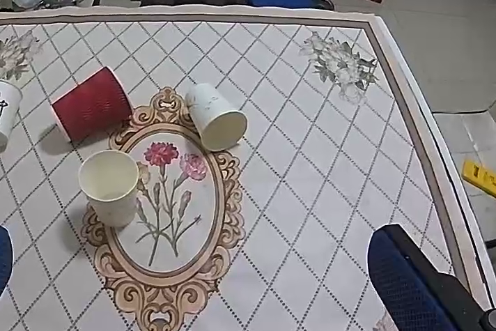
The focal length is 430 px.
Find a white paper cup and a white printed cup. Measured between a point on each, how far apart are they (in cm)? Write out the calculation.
White paper cup: pixel (109, 176), depth ≈ 51.2 cm
White printed cup: pixel (1, 100), depth ≈ 61.6 cm
Difference across the image ≈ 21.3 cm
Depth difference = 61.6 - 51.2 = 10.4 cm
Distance = sqrt(difference across the image^2 + depth difference^2) = sqrt(21.3^2 + 10.4^2) = 23.7 cm
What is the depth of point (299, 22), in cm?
85.2
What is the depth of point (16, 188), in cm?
57.9
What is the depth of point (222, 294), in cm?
48.2
